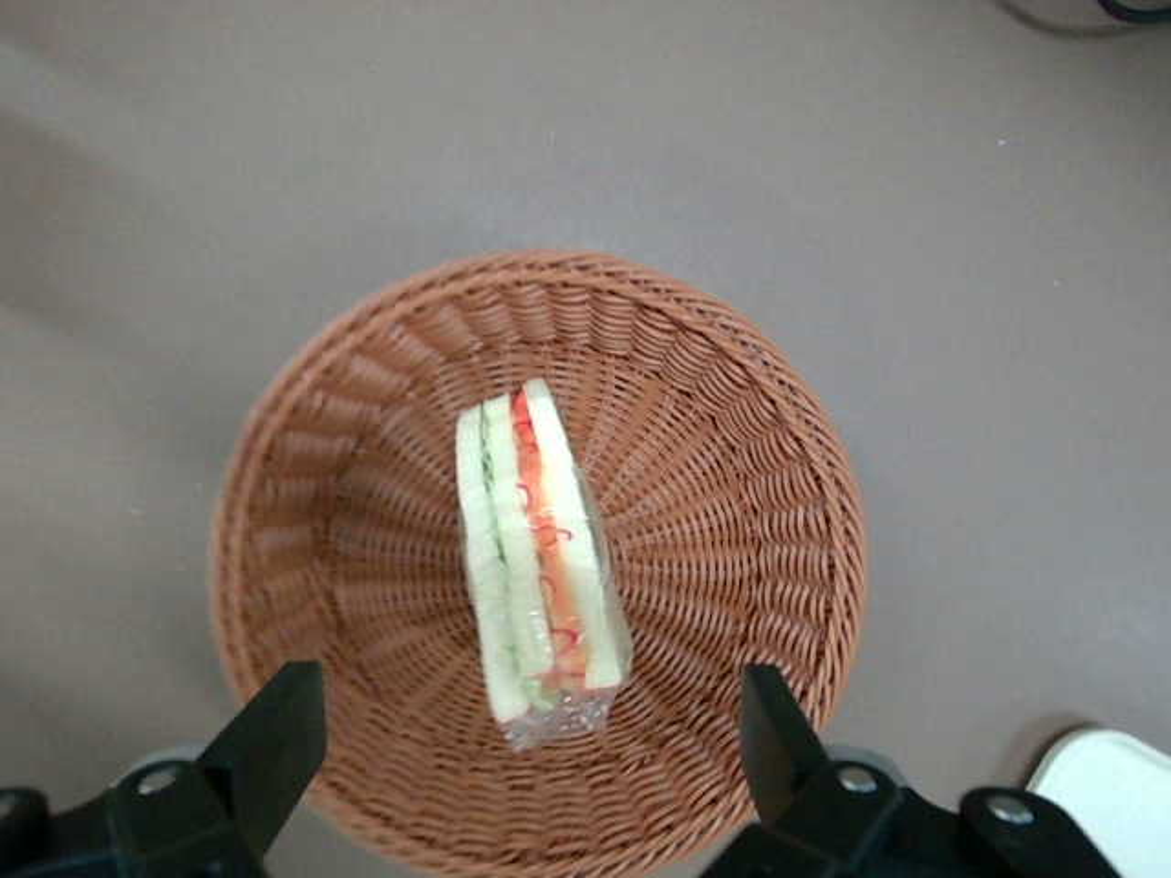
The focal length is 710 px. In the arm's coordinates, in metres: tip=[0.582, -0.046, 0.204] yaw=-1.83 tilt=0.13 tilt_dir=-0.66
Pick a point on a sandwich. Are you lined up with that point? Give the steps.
Sandwich: pixel (535, 551)
Going straight down, the gripper lands at: (542, 579)
Error right in the image ≈ -0.003 m
Error up in the image ≈ 0.008 m
Image right, in the arm's axes = (cos(yaw), sin(yaw)) = (cos(-1.83), sin(-1.83)) = (-0.256, -0.967)
Image up, in the arm's axes = (-sin(yaw), cos(yaw)) = (0.967, -0.256)
Move = error right · image right + error up · image up = -0.003 · (-0.256, -0.967) + 0.008 · (0.967, -0.256) = (0.009, 0.001) m
Target = tip + move = (0.582, -0.046) + (0.009, 0.001) = (0.591, -0.045) m
Distance to move = √(0.009² + 0.001²) = 0.009 m
Lined up (within 0.02 m)? 0.009 < 0.02, so yes
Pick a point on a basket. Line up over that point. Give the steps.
Basket: pixel (732, 458)
Going straight down, the gripper lands at: (542, 579)
Error right in the image ≈ 0.096 m
Error up in the image ≈ 0.037 m
Image right, in the arm's axes = (cos(yaw), sin(yaw)) = (cos(-1.83), sin(-1.83)) = (-0.256, -0.967)
Image up, in the arm's axes = (-sin(yaw), cos(yaw)) = (0.967, -0.256)
Move = error right · image right + error up · image up = 0.096 · (-0.256, -0.967) + 0.037 · (0.967, -0.256) = (0.011, -0.102) m
Target = tip + move = (0.582, -0.046) + (0.011, -0.102) = (0.593, -0.148) m
Distance to move = √(0.011² + (-0.102)²) = 0.103 m
Lined up before moving (within 0.02 m)? 0.103 ≥ 0.02, so no
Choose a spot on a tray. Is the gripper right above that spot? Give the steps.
Tray: pixel (1118, 794)
Going straight down, the gripper lands at: (542, 579)
Error right in the image ≈ 0.315 m
Error up in the image ≈ -0.155 m
Image right, in the arm's axes = (cos(yaw), sin(yaw)) = (cos(-1.83), sin(-1.83)) = (-0.256, -0.967)
Image up, in the arm's axes = (-sin(yaw), cos(yaw)) = (0.967, -0.256)
Move = error right · image right + error up · image up = 0.315 · (-0.256, -0.967) + (-0.155) · (0.967, -0.256) = (-0.231, -0.265) m
Target = tip + move = (0.582, -0.046) + (-0.231, -0.265) = (0.351, -0.311) m
Distance to move = √((-0.231)² + (-0.265)²) = 0.352 m
Lined up (within 0.02 m)? 0.352 ≥ 0.02, so no
